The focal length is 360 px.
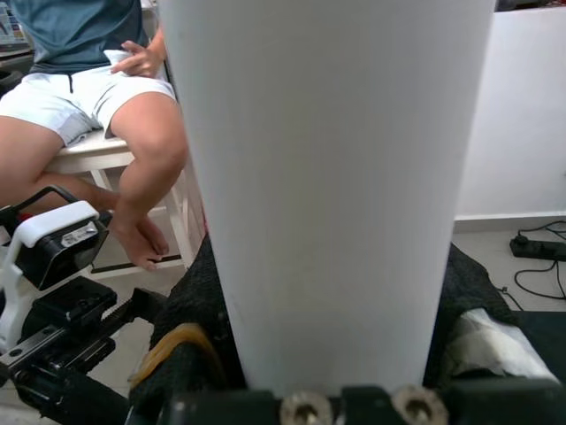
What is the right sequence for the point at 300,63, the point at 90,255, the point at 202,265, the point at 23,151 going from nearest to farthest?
the point at 300,63, the point at 202,265, the point at 90,255, the point at 23,151

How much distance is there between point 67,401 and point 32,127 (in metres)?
0.780

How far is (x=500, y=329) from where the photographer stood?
6.1cm

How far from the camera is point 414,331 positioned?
0.060 metres

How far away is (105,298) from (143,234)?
2.542ft

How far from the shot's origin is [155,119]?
81.9 cm

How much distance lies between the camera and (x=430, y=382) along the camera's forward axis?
0.064 meters

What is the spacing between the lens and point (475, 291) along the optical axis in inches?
2.53

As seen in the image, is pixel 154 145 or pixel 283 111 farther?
pixel 154 145

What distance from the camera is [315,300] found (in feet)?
0.200

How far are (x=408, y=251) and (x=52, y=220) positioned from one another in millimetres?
219

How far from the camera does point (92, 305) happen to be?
233 millimetres

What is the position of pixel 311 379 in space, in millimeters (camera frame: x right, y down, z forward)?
(4, 29, 61)

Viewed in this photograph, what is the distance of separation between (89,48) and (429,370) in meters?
1.057

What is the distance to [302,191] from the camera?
5.4 centimetres

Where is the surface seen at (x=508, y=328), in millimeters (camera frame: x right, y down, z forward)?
(38, 20, 61)

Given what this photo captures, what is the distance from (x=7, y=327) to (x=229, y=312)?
225 mm

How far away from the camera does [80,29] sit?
0.867m

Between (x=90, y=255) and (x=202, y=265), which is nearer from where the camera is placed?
(x=202, y=265)

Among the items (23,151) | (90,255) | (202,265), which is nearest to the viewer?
(202,265)

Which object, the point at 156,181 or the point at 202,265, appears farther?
the point at 156,181

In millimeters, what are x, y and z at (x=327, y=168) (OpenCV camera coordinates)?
(6, -6, 52)

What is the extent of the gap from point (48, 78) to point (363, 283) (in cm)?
107.2
